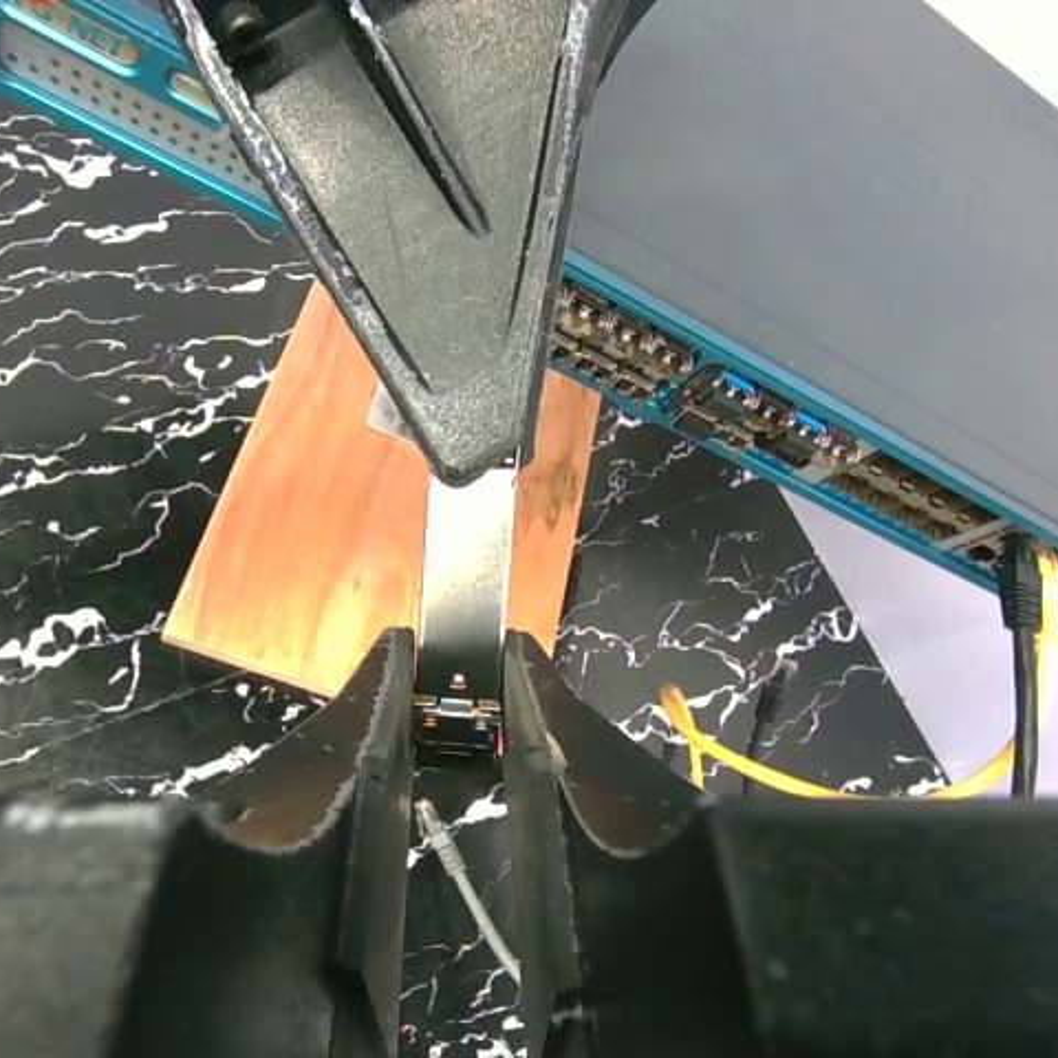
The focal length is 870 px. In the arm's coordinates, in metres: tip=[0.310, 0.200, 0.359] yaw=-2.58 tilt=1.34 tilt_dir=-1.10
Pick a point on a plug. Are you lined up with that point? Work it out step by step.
Plug: pixel (463, 585)
Going straight down, the gripper lands at: (457, 650)
Offset right in the picture ≈ -0.006 m
Offset up in the picture ≈ 0.004 m
Picture right, in the arm's axes = (cos(yaw), sin(yaw)) = (cos(-2.58), sin(-2.58)) = (-0.846, -0.533)
Picture up, in the arm's axes = (-sin(yaw), cos(yaw)) = (0.533, -0.846)
Move = offset right × picture right + offset up × picture up = -0.006 × (-0.846, -0.533) + 0.004 × (0.533, -0.846) = (0.007, 0.000) m
New position = tip + move = (0.310, 0.200) + (0.007, 0.000) = (0.317, 0.200) m
Distance to move = √(0.007² + 0.000²) = 0.007 m
Lined up (within 0.02 m)? 0.007 < 0.02, so yes
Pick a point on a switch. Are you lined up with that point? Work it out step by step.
Switch: pixel (790, 177)
Going straight down, the gripper lands at: (457, 650)
Offset right in the picture ≈ 0.133 m
Offset up in the picture ≈ 0.194 m
Picture right, in the arm's axes = (cos(yaw), sin(yaw)) = (cos(-2.58), sin(-2.58)) = (-0.846, -0.533)
Picture up, in the arm's axes = (-sin(yaw), cos(yaw)) = (0.533, -0.846)
Move = offset right × picture right + offset up × picture up = 0.133 × (-0.846, -0.533) + 0.194 × (0.533, -0.846) = (-0.009, -0.235) m
New position = tip + move = (0.310, 0.200) + (-0.009, -0.235) = (0.301, -0.035) m
Distance to move = √((-0.009)² + (-0.235)²) = 0.235 m
Lined up (within 0.02 m)? 0.235 ≥ 0.02, so no
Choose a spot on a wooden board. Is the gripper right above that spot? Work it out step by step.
Wooden board: pixel (305, 552)
Going straight down, the gripper lands at: (457, 650)
Offset right in the picture ≈ 0.033 m, ignoring height (the point only appears left of the landing spot because of the viewpoint)
Offset up in the picture ≈ 0.167 m
Picture right, in the arm's axes = (cos(yaw), sin(yaw)) = (cos(-2.58), sin(-2.58)) = (-0.846, -0.533)
Picture up, in the arm's axes = (-sin(yaw), cos(yaw)) = (0.533, -0.846)
Move = offset right × picture right + offset up × picture up = 0.033 × (-0.846, -0.533) + 0.167 × (0.533, -0.846) = (0.061, -0.159) m
New position = tip + move = (0.310, 0.200) + (0.061, -0.159) = (0.371, 0.041) m
Distance to move = √(0.061² + (-0.159)²) = 0.170 m
Lined up (within 0.02 m)? 0.170 ≥ 0.02, so no
